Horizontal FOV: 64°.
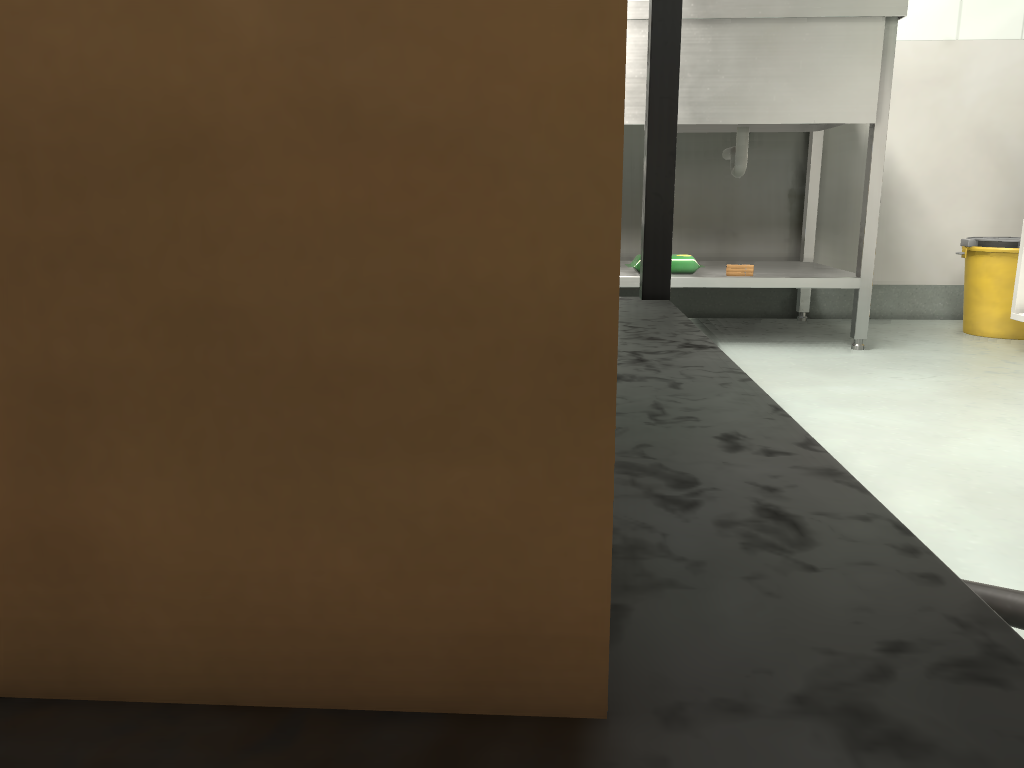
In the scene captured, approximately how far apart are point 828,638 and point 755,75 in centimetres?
209.2

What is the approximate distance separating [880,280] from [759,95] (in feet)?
3.297

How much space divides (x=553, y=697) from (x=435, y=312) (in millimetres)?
111

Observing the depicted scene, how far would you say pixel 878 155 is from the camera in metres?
2.137

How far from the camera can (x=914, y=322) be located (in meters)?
2.751

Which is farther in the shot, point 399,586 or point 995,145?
point 995,145

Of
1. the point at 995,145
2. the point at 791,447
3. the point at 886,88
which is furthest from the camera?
the point at 995,145

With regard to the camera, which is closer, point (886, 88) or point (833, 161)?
point (886, 88)

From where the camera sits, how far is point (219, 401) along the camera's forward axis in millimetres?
213

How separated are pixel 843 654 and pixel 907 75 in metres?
2.872

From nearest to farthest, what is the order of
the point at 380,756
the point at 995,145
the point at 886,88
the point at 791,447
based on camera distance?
the point at 380,756
the point at 791,447
the point at 886,88
the point at 995,145

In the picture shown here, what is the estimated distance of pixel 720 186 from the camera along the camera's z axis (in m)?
2.756

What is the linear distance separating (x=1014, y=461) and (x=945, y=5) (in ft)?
6.348

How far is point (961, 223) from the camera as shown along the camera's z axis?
2737 millimetres

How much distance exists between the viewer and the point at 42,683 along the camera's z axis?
236 mm

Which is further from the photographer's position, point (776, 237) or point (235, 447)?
point (776, 237)

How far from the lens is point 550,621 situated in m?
0.222

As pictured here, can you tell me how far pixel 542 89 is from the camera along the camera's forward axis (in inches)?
7.54

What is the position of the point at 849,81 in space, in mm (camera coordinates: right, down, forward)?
(861, -772, 2086)

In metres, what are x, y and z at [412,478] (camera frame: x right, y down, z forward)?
(-0.026, 0.025, 0.215)

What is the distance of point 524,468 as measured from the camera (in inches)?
8.37

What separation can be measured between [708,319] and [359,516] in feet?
8.902

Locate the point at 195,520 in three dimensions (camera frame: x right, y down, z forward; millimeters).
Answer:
(-86, 37, 221)
